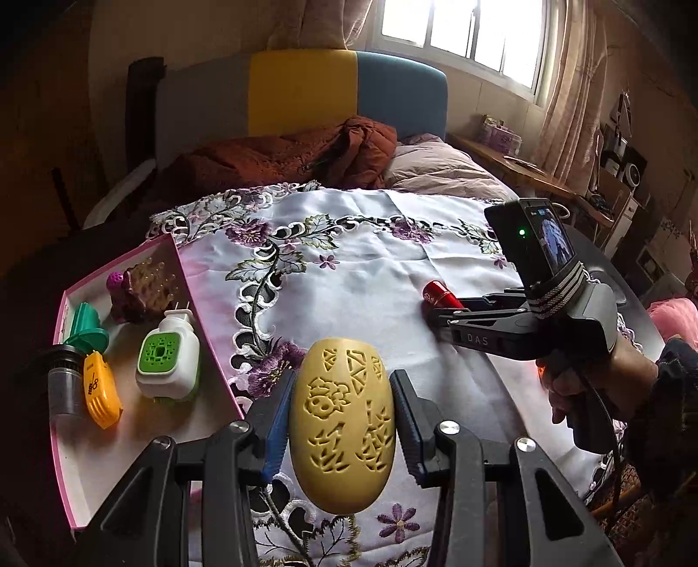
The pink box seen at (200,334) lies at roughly 19.9 cm from the camera.
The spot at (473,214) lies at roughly 45.3 cm from the camera.
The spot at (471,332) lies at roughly 18.0 cm from the camera.
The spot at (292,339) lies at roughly 23.1 cm from the camera.
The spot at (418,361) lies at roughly 22.6 cm from the camera.
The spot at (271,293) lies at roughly 27.5 cm from the camera.
